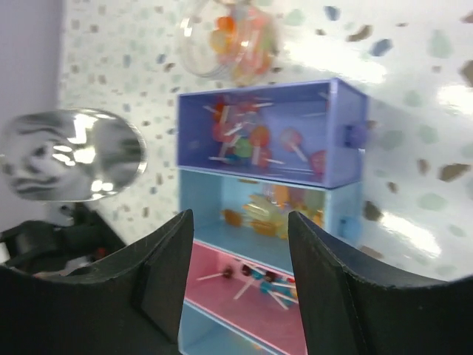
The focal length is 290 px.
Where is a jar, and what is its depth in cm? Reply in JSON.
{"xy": [227, 38], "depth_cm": 30.2}
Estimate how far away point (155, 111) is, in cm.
43.3
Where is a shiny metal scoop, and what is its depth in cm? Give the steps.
Position in the image: (75, 154)
Edges: (68, 109), (77, 201)
Apparent span = sqrt((77 - 68)^2 + (201 - 109)^2) = 92 px
True span: about 5.8 cm
Distance from the camera = focal length * true span / apparent span = 290 * 5.8 / 92 = 18.3 cm
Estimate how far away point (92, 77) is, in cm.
54.0
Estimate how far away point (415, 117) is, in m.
0.229
